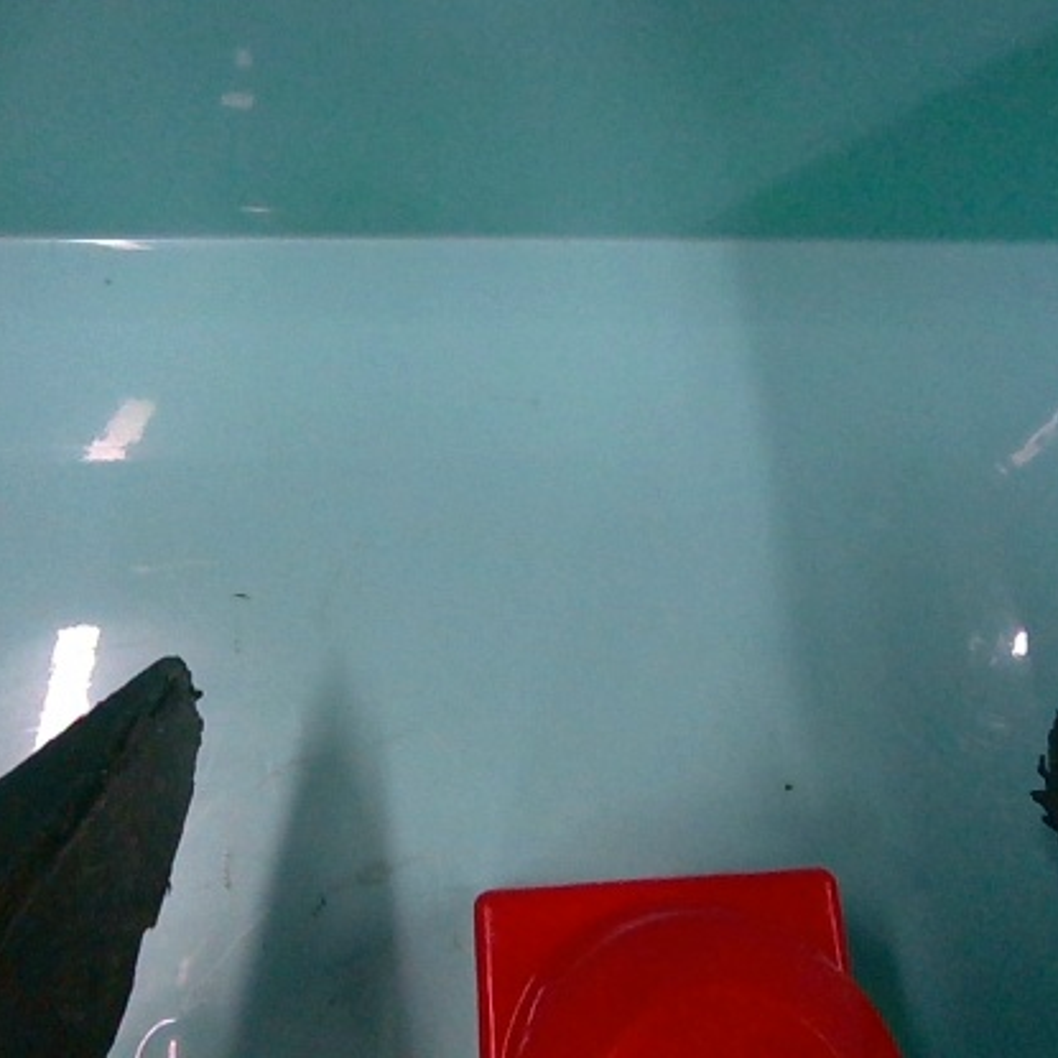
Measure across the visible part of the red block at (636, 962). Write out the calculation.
True span: about 3.3 cm
Opposite edges: (478, 962), (850, 962)
Apparent span = 850 - 478 = 372 px
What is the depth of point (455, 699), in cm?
12.7
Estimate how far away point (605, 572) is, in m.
0.134
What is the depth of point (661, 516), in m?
0.138
